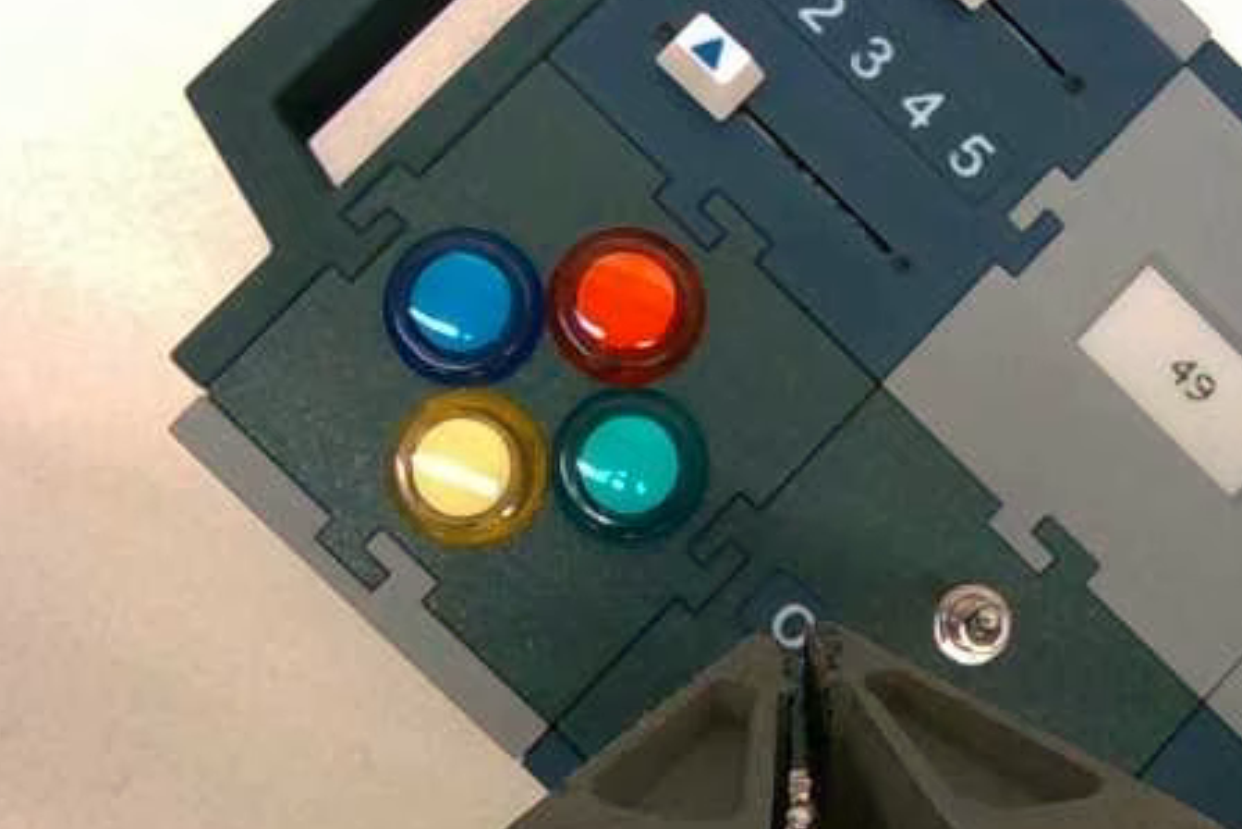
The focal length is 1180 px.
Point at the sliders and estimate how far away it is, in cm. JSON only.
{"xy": [713, 65], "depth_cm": 24.4}
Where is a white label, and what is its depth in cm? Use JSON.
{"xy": [1190, 381], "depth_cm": 26.7}
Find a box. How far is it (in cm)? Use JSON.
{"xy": [860, 439], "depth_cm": 26.0}
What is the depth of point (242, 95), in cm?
25.2
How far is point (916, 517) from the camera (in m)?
0.260
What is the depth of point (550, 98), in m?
0.255
